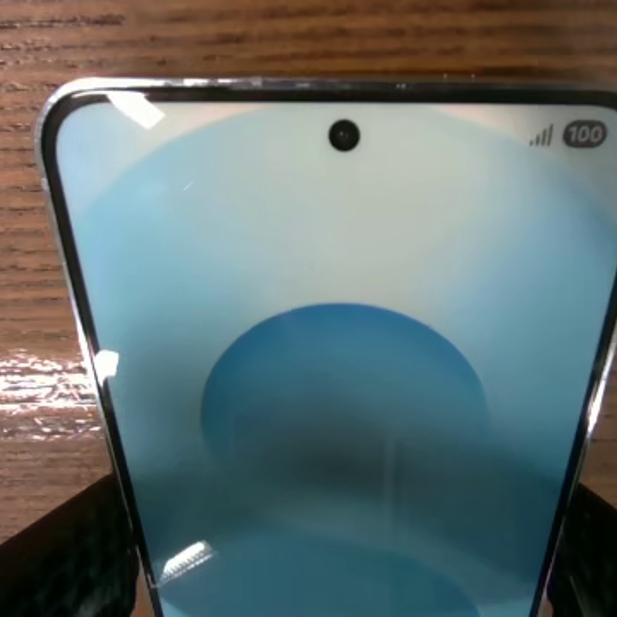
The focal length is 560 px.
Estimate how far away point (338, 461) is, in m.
0.08
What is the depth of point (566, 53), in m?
0.07
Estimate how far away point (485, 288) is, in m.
0.07
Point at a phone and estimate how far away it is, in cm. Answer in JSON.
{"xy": [348, 242], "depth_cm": 6.9}
